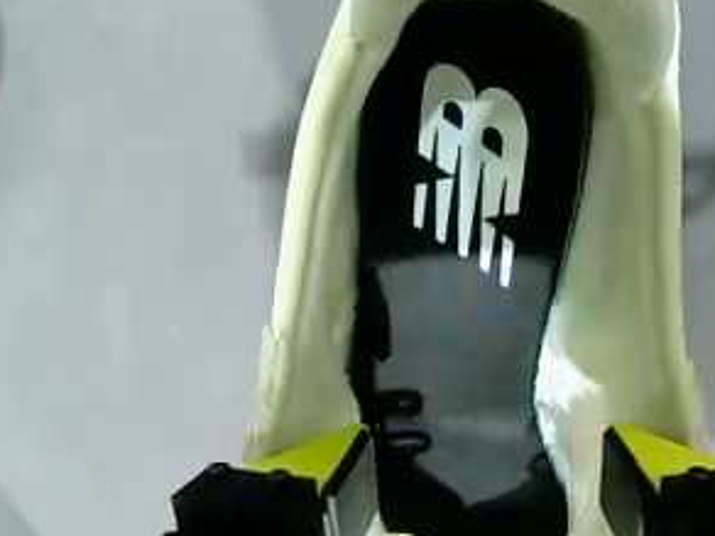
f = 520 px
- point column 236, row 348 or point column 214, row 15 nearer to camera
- Point column 214, row 15, by the look of it.
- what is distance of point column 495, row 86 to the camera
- Looks like 12.3 cm.
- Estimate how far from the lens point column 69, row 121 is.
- 19.3 cm.
